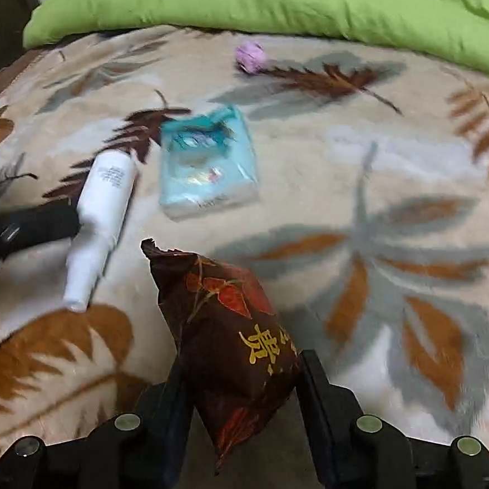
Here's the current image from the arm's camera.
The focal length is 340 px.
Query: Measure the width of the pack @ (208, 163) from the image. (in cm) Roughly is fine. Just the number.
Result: 6
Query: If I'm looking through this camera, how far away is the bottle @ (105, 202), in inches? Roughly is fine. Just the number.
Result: 7
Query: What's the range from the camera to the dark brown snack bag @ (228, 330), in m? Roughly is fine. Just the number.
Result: 0.10
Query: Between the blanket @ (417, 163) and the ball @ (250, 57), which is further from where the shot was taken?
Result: ball
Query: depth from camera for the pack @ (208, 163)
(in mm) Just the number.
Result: 181
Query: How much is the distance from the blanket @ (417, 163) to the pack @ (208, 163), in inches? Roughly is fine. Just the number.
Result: 5
